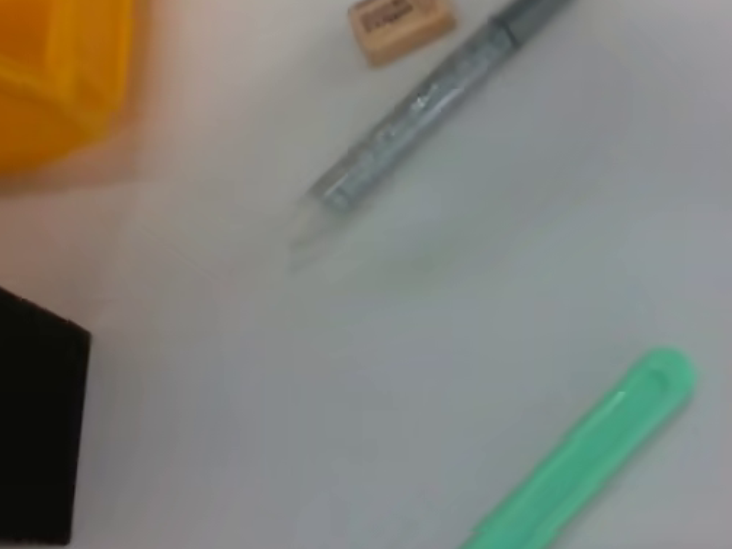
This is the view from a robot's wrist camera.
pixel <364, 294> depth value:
28cm
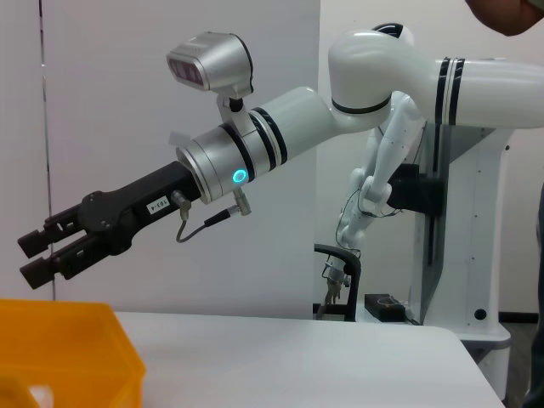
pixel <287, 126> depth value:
51cm
